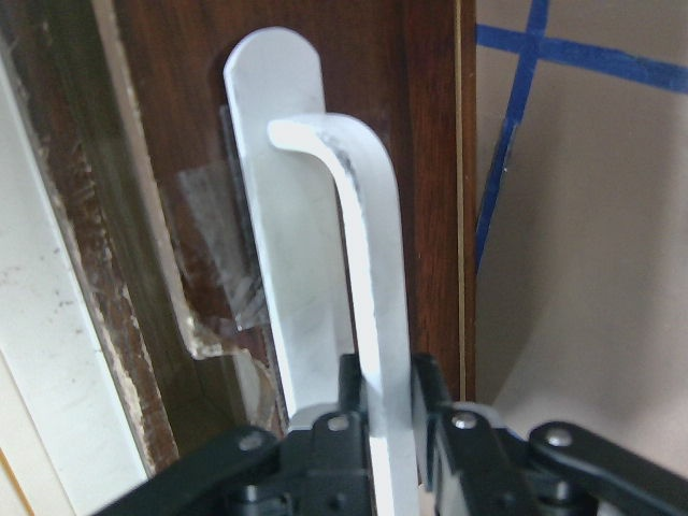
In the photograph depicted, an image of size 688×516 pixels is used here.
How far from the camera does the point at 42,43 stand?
0.14 m

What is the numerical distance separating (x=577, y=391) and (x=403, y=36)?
8.36 inches

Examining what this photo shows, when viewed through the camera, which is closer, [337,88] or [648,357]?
[337,88]

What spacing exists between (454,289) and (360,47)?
183 mm

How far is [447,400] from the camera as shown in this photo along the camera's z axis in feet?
0.40

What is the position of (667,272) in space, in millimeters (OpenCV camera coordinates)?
(141, 7, 224)

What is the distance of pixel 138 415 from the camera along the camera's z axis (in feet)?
0.61

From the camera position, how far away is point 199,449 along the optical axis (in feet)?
0.33

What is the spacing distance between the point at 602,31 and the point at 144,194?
196 millimetres

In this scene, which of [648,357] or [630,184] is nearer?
[630,184]

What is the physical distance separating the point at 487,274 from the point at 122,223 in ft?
0.69

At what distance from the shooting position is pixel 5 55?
135 millimetres

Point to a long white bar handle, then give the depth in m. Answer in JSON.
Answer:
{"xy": [367, 270], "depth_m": 0.117}

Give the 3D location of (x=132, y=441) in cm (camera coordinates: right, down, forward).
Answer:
(-8.4, 7.1, 19.2)

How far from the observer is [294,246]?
0.14 meters

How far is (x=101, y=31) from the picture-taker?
11.0cm

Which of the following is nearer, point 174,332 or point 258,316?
point 258,316

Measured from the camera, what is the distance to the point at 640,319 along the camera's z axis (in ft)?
0.79
